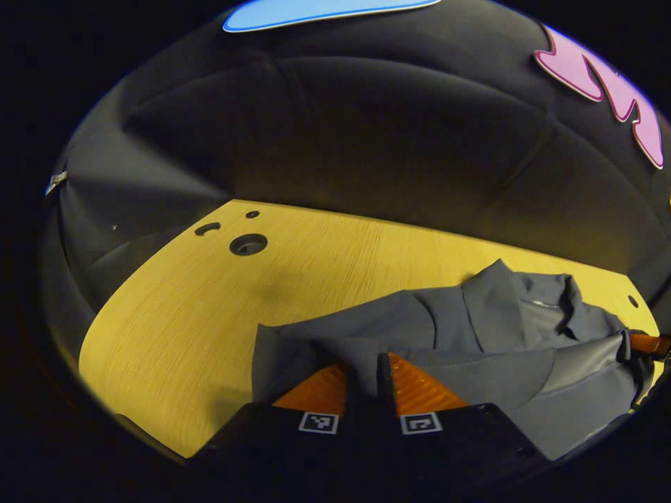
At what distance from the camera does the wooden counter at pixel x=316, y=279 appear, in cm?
24.0 centimetres.
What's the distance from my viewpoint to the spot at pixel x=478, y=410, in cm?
About 5.2 centimetres.
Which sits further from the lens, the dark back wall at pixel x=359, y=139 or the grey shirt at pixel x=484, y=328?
The dark back wall is the more distant one.
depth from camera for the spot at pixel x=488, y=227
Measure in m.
It's 0.288 metres away.
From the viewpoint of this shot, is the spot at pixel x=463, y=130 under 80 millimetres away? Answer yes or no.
no
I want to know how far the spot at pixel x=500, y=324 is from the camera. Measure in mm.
Around 170 millimetres.
